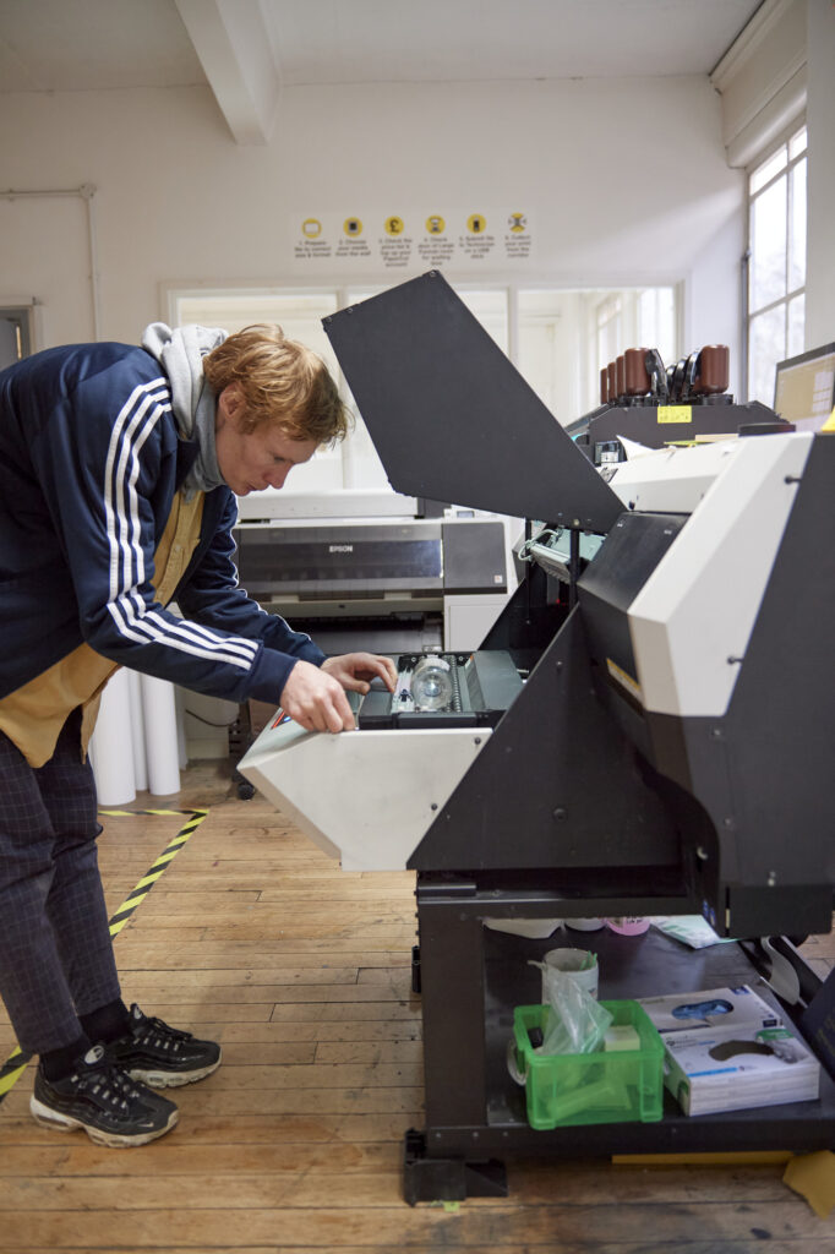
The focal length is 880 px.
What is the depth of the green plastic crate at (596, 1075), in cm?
136.8
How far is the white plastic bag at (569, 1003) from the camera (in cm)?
143.5
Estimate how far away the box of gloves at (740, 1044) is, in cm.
142.9
